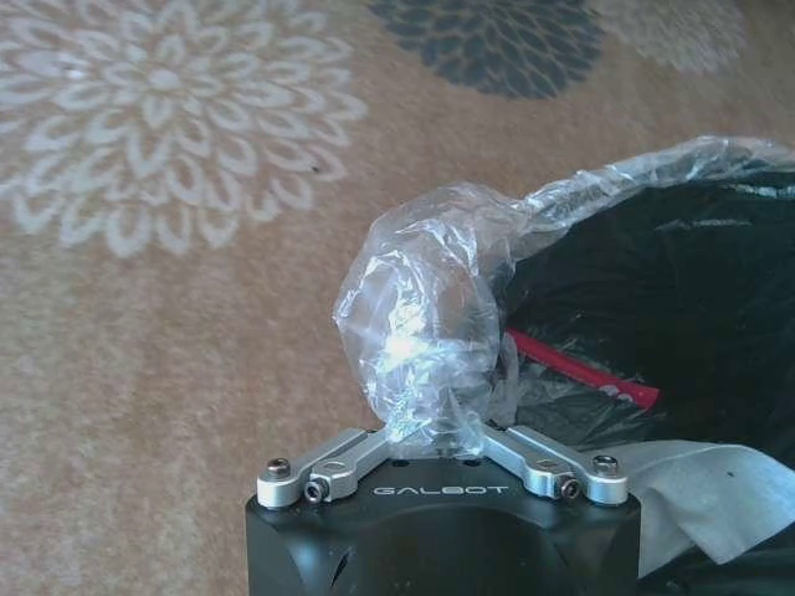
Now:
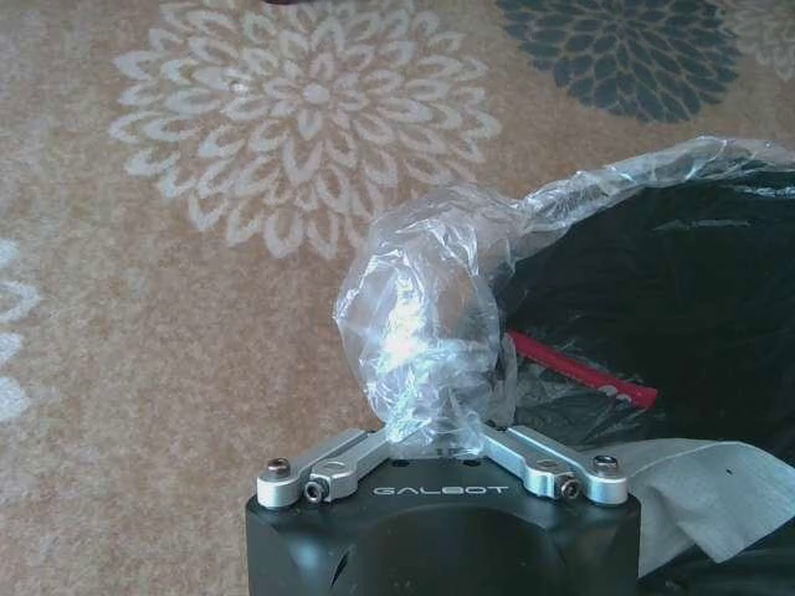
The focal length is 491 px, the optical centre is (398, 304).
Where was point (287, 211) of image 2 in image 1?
[132, 206]
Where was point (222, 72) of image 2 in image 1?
[53, 57]
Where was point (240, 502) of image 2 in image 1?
[81, 525]
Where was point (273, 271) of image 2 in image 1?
[117, 271]
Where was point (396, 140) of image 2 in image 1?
[254, 126]
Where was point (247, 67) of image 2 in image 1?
[83, 51]
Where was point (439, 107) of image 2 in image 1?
[300, 90]
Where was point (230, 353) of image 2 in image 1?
[68, 364]
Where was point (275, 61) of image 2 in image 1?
[115, 44]
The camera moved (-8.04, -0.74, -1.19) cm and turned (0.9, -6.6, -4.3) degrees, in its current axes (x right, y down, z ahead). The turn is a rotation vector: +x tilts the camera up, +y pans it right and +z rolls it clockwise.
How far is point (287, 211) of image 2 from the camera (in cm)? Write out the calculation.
Same point in image 1: (132, 206)
Lens distortion: small
With the camera's turn undone = (132, 206) rotated by (-0.9, 6.6, 4.3) degrees = (209, 202)
Disparity in x = 209 - 287 = -78 px
Pixels from centre = 209 - 398 = -189 px
Depth = (focal length * move right - pixels from centre * move ahead) / disparity = (491 * (-8.04) - (-189) * (-1.19)) / (-78) = (-3947.64 - 224.91) / (-78) = -4172.55 / (-78) = 53.5 cm
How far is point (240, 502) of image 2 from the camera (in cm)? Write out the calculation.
Same point in image 1: (81, 525)
Lens distortion: small
With the camera's turn undone = (81, 525) rotated by (-0.9, 6.6, 4.3) degrees = (140, 499)
Disparity in x = 140 - 240 = -100 px
Pixels from centre = 140 - 398 = -258 px
Depth = (focal length * move right - pixels from centre * move ahead) / disparity = (491 * (-8.04) - (-258) * (-1.19)) / (-100) = (-3947.64 - 307.02) / (-100) = -4254.66 / (-100) = 42.5 cm
